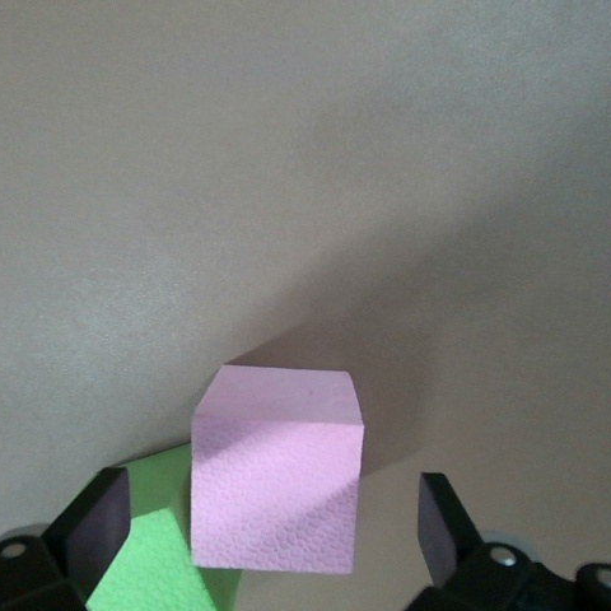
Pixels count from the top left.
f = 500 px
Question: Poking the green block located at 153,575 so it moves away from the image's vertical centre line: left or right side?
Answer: right

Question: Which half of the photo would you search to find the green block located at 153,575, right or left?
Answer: left

